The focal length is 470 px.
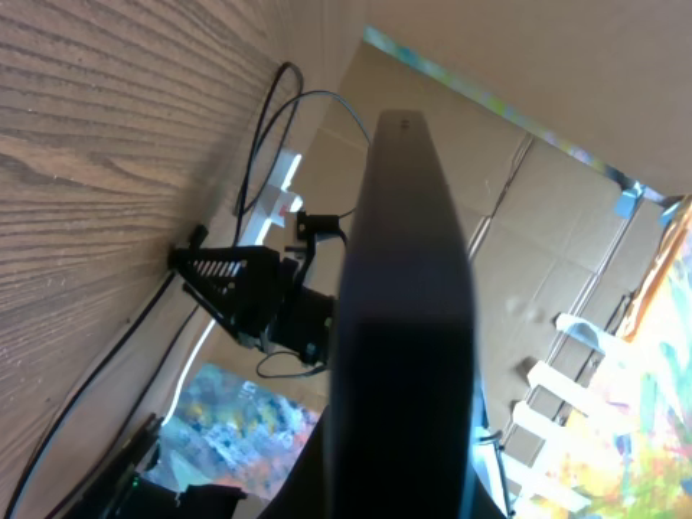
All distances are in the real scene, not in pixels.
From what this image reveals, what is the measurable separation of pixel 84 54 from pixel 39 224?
7.1 centimetres

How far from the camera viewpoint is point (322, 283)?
3.582ft

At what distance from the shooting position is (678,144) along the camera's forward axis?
2.670 ft

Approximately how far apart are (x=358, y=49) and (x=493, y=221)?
49.4cm

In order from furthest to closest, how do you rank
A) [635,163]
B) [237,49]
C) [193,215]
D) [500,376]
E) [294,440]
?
1. [500,376]
2. [635,163]
3. [193,215]
4. [237,49]
5. [294,440]

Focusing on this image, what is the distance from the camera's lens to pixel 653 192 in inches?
42.63

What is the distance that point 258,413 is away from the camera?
1.155 m

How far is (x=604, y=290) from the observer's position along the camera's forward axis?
111.6cm

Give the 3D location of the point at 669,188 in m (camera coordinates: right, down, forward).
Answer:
(0.739, -0.163, 1.032)

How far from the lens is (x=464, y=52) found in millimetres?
896

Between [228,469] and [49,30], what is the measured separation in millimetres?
1196

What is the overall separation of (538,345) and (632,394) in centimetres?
29.2

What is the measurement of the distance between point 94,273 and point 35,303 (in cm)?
4.8

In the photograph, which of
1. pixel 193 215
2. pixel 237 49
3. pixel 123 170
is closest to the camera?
pixel 123 170

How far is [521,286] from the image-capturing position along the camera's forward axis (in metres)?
1.109

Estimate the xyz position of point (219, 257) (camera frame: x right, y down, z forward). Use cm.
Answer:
(-10.5, -0.2, 39.7)

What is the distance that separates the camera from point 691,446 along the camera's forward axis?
1.187 meters

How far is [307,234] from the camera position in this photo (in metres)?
0.438

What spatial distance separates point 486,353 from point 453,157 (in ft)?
1.568

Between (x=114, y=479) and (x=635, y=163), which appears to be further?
(x=635, y=163)

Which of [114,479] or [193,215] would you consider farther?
[114,479]

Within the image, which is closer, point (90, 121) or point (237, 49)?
point (90, 121)

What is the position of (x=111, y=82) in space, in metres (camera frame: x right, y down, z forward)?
(-0.096, -0.072, 0.194)
